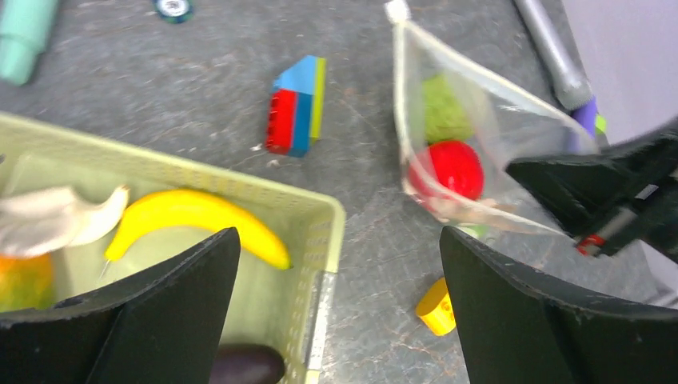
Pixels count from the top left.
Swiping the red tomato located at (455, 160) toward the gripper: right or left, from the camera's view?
Left.

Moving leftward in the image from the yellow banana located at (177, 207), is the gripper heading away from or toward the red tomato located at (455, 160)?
Away from.

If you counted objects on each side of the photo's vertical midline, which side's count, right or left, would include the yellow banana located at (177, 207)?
Left.

